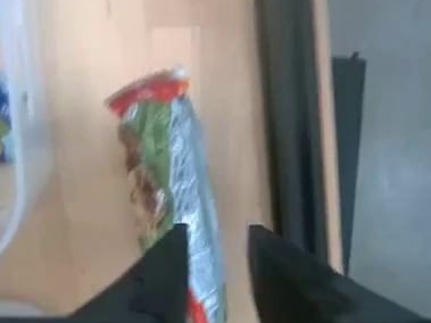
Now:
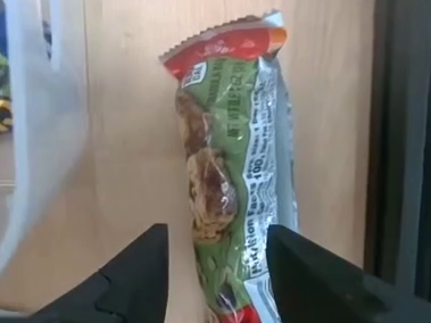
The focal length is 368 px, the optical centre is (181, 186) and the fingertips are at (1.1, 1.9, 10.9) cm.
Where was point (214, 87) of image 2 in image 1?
[143, 121]
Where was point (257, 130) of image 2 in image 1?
[176, 150]
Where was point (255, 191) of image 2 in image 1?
[180, 194]
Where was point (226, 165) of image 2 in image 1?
[157, 175]
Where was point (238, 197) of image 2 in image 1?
[167, 199]
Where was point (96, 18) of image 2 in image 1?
[52, 76]
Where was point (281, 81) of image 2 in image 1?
[192, 112]
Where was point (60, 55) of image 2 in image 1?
[33, 105]
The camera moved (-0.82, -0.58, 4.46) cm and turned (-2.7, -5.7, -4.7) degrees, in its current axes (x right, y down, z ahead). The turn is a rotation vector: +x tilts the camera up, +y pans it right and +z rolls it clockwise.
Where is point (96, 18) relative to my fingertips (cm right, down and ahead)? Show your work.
Same point in image 1: (52, 76)
Lens distortion: small
Without the rotation = (52, 76) rotated by (2.7, 5.7, 4.7) degrees = (100, 52)
Shift in y = 52 − 18 = 34 px
Pixels from centre = 52 − 186 = -134 px
Depth = (focal length × move down − pixels from centre × move ahead) ÷ shift = (368 × (-0.58) − (-134) × 4.46) ÷ 34 = (-213.44 − (-597.64)) ÷ 34 = 384.2 ÷ 34 = 11.3 cm
Right of the camera = (x − centre x) × depth ÷ focal length = (96 − 181) × 11.3 ÷ 368 = -2.6 cm
Down from the camera = (y − centre y) × depth ÷ focal length = (18 − 186) × 11.3 ÷ 368 = -5.2 cm
Offset = (right, down, depth) − fingertips = (-2.6, -5.2, 11.3) − (1.1, 1.9, 10.9) = (-3.7, -7.1, 0.4) cm
Between the fingers? no
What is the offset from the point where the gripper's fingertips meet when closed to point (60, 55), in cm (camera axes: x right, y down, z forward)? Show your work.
Same point in image 1: (33, 105)
Lens distortion: small
Without the rotation = (33, 105) rotated by (2.7, 5.7, 4.7) degrees = (80, 79)
Shift in y = 79 − 55 = 24 px
Pixels from centre = 79 − 186 = -107 px
Depth = (focal length × move down − pixels from centre × move ahead) ÷ shift = (368 × (-0.58) − (-107) × 4.46) ÷ 24 = (-213.44 − (-477.22)) ÷ 24 = 263.78 ÷ 24 = 11.0 cm
Right of the camera = (x − centre x) × depth ÷ focal length = (60 − 181) × 11.0 ÷ 368 = -3.6 cm
Down from the camera = (y − centre y) × depth ÷ focal length = (55 − 186) × 11.0 ÷ 368 = -3.9 cm
Offset = (right, down, depth) − fingertips = (-3.6, -3.9, 11.0) − (1.1, 1.9, 10.9) = (-4.7, -5.8, 0.1) cm
Between the fingers? no
